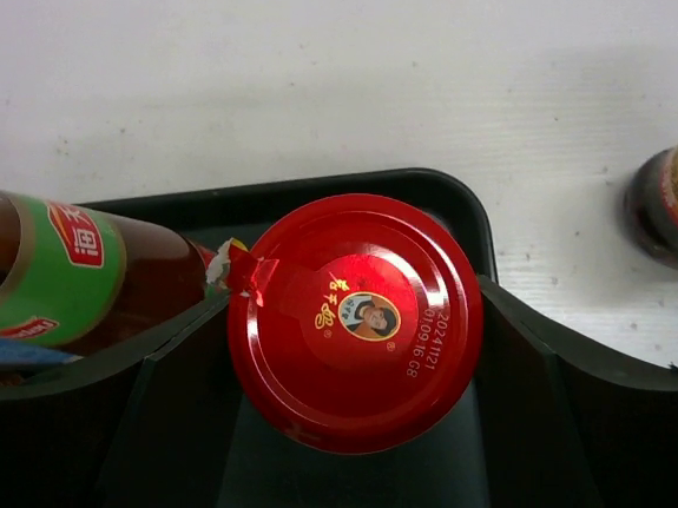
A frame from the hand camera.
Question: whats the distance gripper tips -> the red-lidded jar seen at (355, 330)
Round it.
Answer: Roughly 0.04 metres

